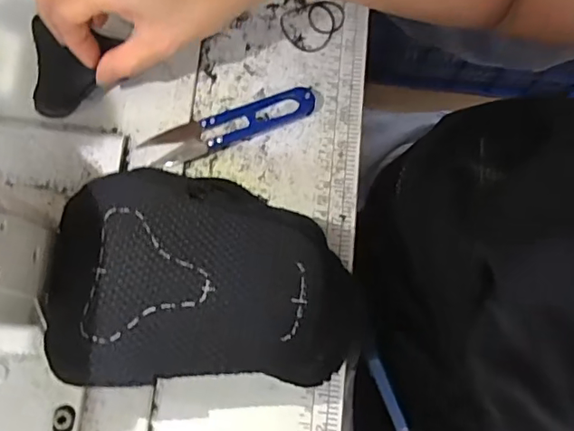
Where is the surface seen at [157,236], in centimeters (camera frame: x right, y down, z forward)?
(-6.9, 1.1, 28.7)

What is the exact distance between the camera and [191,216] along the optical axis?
29.0cm

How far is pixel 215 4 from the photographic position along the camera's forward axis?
278mm

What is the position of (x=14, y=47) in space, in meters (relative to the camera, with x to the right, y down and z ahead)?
(-0.185, -0.114, 0.361)

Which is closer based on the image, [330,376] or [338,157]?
[330,376]

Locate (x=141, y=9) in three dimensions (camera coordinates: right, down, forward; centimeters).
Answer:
(-7.5, -10.6, 27.5)

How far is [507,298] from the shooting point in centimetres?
25.9

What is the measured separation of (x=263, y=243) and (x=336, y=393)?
111mm

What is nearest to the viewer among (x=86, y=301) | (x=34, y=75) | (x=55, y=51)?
(x=86, y=301)

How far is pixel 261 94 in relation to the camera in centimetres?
37.2

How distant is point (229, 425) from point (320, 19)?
28.2cm

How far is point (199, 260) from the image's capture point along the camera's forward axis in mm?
285

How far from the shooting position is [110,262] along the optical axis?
11.12 inches

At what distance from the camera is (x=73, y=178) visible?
33.7 centimetres

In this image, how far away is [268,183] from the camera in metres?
0.358

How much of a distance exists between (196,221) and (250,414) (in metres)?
0.127

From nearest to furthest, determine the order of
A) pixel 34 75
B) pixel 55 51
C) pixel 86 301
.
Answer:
pixel 86 301 < pixel 55 51 < pixel 34 75

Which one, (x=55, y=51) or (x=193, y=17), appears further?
(x=55, y=51)

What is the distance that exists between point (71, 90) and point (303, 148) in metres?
0.152

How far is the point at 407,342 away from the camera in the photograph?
1.346 ft

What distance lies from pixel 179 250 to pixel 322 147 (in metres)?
0.130

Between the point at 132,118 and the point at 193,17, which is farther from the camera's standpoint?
the point at 132,118

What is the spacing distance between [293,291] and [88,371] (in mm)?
113
